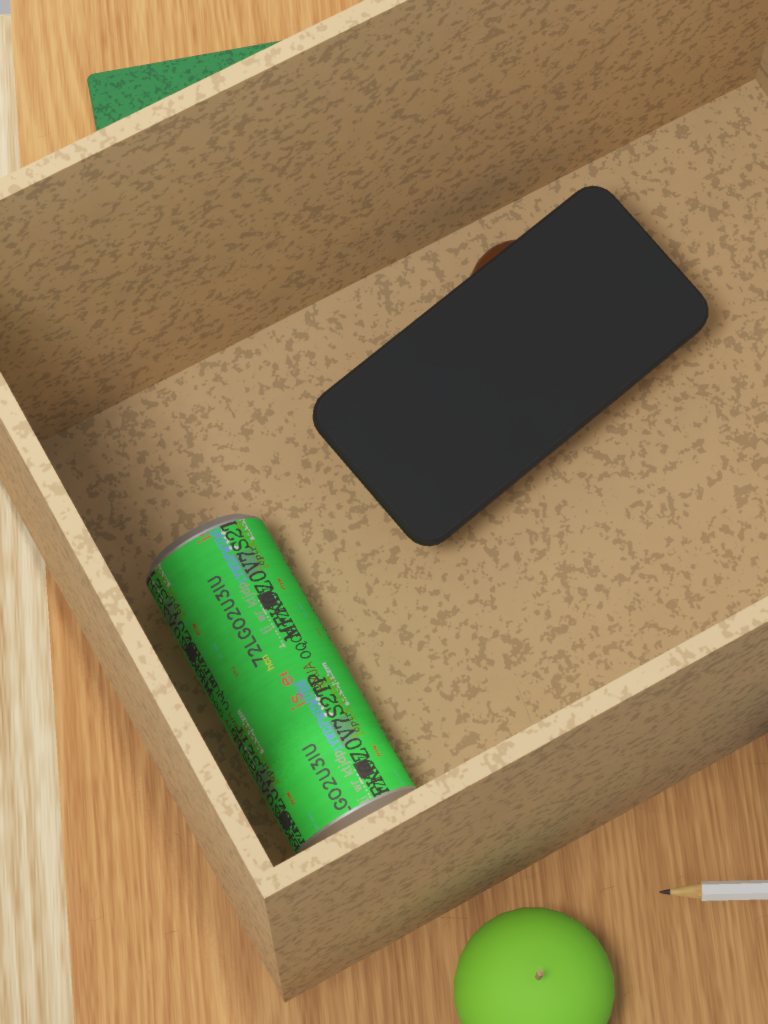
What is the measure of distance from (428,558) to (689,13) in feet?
0.800

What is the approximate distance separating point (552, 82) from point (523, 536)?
0.185 meters

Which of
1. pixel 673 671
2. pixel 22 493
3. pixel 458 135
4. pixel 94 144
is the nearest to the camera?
pixel 673 671

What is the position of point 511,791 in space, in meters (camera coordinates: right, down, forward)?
(0.042, 0.093, 0.859)

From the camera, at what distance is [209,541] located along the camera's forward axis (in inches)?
39.76

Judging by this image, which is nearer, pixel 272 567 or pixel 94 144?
pixel 94 144

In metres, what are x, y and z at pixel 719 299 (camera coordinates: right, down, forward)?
(0.143, -0.091, 1.103)

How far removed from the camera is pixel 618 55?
103.8 centimetres

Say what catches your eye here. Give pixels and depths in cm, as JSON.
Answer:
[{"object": "can", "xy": [275, 679], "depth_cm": 99.2}]

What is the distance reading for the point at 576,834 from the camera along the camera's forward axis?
40.04 inches

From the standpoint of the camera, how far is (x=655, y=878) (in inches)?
40.34

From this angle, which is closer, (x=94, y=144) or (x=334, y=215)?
(x=94, y=144)

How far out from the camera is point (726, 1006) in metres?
1.008

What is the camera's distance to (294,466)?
3.533 feet

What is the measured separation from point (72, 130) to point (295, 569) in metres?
0.225

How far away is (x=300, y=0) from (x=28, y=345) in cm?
25.1

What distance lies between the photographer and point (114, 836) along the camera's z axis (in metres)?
1.028

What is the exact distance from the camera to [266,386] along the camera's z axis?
3.571ft
